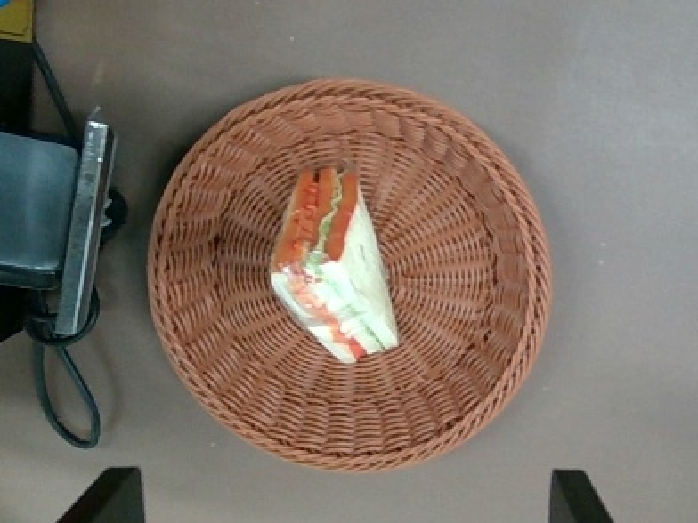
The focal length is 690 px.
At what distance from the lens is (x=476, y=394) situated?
520 millimetres

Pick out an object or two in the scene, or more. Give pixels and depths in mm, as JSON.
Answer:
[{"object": "basket", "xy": [228, 354], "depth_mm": 560}]

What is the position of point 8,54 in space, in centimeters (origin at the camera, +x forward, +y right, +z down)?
(50.7, -24.1, -14.7)

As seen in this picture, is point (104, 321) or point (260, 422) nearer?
point (260, 422)

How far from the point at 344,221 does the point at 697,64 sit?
287 mm

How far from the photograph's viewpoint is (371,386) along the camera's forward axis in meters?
0.562

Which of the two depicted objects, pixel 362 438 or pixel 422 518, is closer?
pixel 362 438

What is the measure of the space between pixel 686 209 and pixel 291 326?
1.060 ft

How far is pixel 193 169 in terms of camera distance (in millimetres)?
493

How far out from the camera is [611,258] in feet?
1.734

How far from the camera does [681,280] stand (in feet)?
1.724

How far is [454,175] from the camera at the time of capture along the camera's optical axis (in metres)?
0.513

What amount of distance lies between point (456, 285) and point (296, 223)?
145 millimetres

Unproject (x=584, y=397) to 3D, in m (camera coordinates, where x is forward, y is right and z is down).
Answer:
(0.557, 0.195, 0.113)

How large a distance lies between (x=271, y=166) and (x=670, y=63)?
0.307m

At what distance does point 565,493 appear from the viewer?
13.0cm

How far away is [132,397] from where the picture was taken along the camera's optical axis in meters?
0.604

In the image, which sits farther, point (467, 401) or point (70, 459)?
point (70, 459)
